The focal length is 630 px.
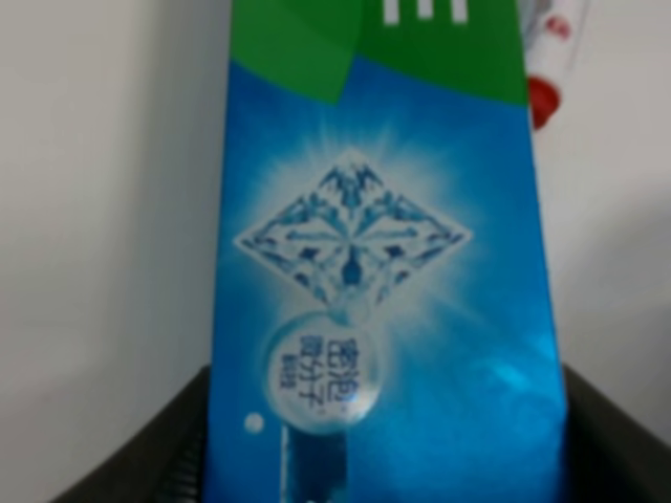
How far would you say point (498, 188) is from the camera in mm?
104

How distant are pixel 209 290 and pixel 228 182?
3.9 cm

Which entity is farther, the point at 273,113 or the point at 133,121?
the point at 133,121

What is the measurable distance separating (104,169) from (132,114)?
0.052ft

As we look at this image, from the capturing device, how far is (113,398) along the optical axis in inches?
4.89

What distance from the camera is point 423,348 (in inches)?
3.77

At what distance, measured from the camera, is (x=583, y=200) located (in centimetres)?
16.1

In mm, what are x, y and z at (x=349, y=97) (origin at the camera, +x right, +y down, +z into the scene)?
(1, -27, 108)

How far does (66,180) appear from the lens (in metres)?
0.14

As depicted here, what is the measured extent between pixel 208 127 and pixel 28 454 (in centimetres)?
8.0

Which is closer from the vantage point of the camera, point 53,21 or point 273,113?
point 273,113

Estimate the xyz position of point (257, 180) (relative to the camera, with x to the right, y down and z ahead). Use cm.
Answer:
(-1.4, -1.2, 10.4)

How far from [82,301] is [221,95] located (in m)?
0.06

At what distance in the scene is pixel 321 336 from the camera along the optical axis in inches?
3.78

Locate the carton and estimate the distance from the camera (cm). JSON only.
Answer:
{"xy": [377, 263], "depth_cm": 10.0}

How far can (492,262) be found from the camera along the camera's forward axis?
0.329ft

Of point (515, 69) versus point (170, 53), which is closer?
point (515, 69)

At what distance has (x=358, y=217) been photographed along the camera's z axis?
0.10 m
